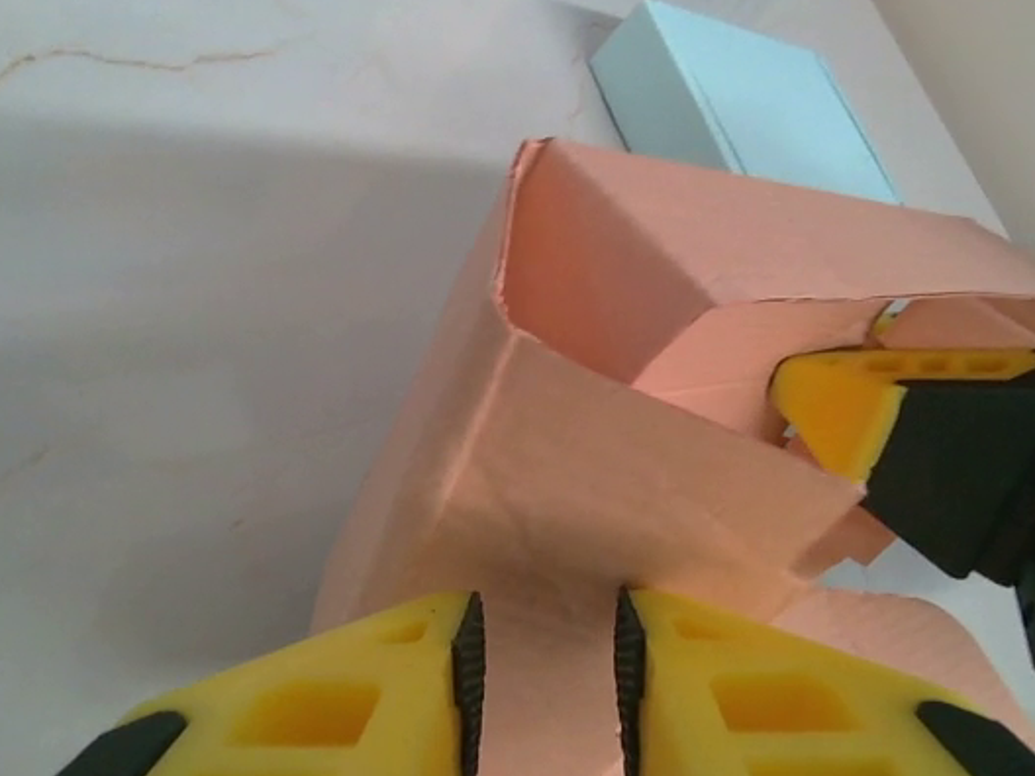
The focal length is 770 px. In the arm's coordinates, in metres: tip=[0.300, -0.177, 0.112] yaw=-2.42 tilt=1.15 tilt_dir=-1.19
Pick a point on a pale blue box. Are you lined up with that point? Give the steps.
Pale blue box: at (708, 93)
Where the gripper would land, going straight down: (543, 631)
Offset right in the picture ≈ 0.122 m
Offset up in the picture ≈ 0.240 m
Picture right, in the arm's axes = (cos(yaw), sin(yaw)) = (cos(-2.42), sin(-2.42)) = (-0.751, -0.661)
Picture up, in the arm's axes = (-sin(yaw), cos(yaw)) = (0.661, -0.751)
Move = offset right × picture right + offset up × picture up = 0.122 × (-0.751, -0.661) + 0.240 × (0.661, -0.751) = (0.067, -0.261) m
Goal = tip + move = (0.300, -0.177) + (0.067, -0.261) = (0.367, -0.438) m
Distance to move = √(0.067² + (-0.261)²) = 0.269 m
Lined up (within 0.02 m)? 0.269 ≥ 0.02, so no
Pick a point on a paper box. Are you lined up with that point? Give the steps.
Paper box: at (583, 449)
Where the gripper would land, going straight down: (543, 631)
Offset right in the picture ≈ -0.009 m (measured in the arm's xy plane; from this camera angle, the point appears right of the landing spot)
Offset up in the picture ≈ 0.014 m
Picture right, in the arm's axes = (cos(yaw), sin(yaw)) = (cos(-2.42), sin(-2.42)) = (-0.751, -0.661)
Picture up, in the arm's axes = (-sin(yaw), cos(yaw)) = (0.661, -0.751)
Move = offset right × picture right + offset up × picture up = -0.009 × (-0.751, -0.661) + 0.014 × (0.661, -0.751) = (0.016, -0.005) m
Goal = tip + move = (0.300, -0.177) + (0.016, -0.005) = (0.316, -0.182) m
Distance to move = √(0.016² + (-0.005)²) = 0.017 m
Lined up (within 0.02 m)? 0.017 < 0.02, so yes
